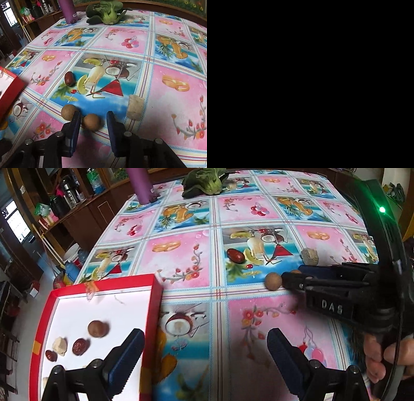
[request] What's the as-the-crow-flies distance from the dark red date at 69,78 to the round brown fruit at 92,122? Give it in meters. Round it. Use a full sentence.
[reply] Between the dark red date at 69,78 and the round brown fruit at 92,122, the distance is 0.08 m.
[request] What's the camera depth reading for point 58,3? Give it in meters. Round it. Use a full sentence.
[reply] Relative to the camera, point 58,3 sits at a depth of 1.06 m.
[request] I'm trying to figure out if the round brown fruit at 92,122 or the dark red date at 69,78 is closer to the camera. Which? Use a full sentence.
[reply] Of the round brown fruit at 92,122 and the dark red date at 69,78, the one in front from the camera's view is the round brown fruit.
[request] Could you figure out which of the tablecloth at 171,108 and point 147,151 is farther away? Use a full sentence.
[reply] Looking at the tablecloth at 171,108 and point 147,151, the one further back is the tablecloth at 171,108.
[request] Need depth of the pale rough chunk at 136,109 from the camera. Give it in meters. Round it. Use a full sentence.
[reply] Looking through the camera, the pale rough chunk at 136,109 is about 0.11 m away.
[request] How far is point 123,9 beyond point 106,107 as seen from the camera? Give it in meters. Round it. Use a full sentence.
[reply] The range offset of point 123,9 beyond point 106,107 is 0.16 m.
[request] How far back from the lens is point 31,41? Give it in meters. Round it. Use a full sentence.
[reply] The range from the camera to point 31,41 is 0.34 m.
